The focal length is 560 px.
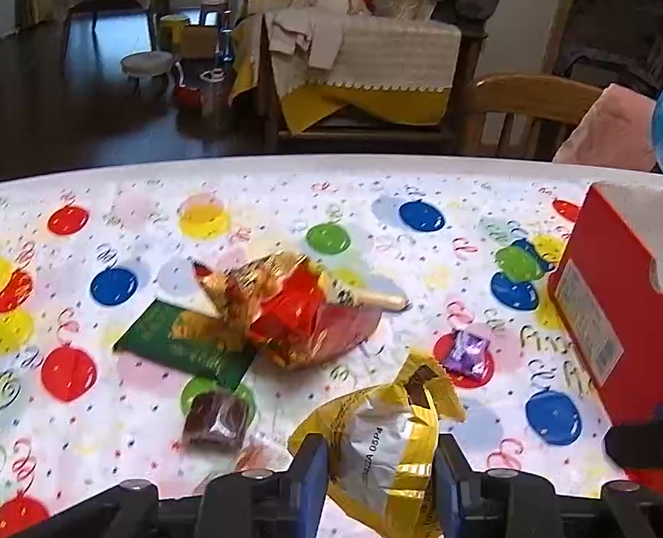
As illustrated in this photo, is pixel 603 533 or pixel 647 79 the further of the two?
pixel 647 79

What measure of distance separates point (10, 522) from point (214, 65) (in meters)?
2.72

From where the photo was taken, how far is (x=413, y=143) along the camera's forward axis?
2.21 metres

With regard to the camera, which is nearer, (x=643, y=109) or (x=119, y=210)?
(x=119, y=210)

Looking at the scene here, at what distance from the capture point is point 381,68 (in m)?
1.92

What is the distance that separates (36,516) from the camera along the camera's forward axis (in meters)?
0.25

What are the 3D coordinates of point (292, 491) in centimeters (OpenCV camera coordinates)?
(-0.8, 4.4, 10.4)

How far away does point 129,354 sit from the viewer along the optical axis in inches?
13.66

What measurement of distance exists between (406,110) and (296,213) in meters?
1.68

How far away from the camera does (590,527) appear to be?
0.280 feet

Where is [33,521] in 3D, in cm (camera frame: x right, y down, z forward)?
(-16.1, 12.9, 24.4)

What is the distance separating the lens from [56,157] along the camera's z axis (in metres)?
2.08

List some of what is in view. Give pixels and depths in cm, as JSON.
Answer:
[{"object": "yellow packet", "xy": [384, 458], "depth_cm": 13.5}]

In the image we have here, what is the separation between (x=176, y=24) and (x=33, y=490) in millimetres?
3369

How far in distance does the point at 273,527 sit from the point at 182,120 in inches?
98.96

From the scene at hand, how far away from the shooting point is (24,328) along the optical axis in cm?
35.5

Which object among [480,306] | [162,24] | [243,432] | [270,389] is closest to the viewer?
[243,432]

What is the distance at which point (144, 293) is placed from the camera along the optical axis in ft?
1.30
